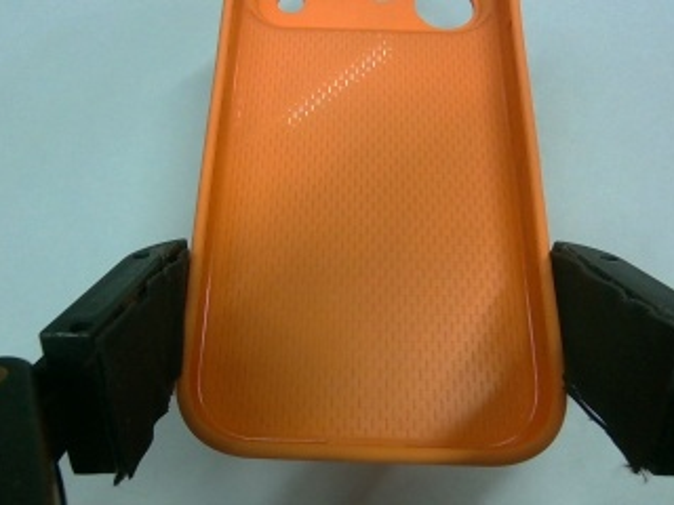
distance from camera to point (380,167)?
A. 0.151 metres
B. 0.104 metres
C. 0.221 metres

B. 0.104 metres

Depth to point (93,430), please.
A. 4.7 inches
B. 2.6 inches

B. 2.6 inches

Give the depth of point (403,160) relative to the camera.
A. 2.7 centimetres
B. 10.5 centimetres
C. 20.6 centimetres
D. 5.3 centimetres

B. 10.5 centimetres

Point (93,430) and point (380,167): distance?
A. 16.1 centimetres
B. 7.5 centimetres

B. 7.5 centimetres

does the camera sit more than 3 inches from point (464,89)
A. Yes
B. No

A. Yes

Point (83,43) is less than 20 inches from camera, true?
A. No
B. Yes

B. Yes

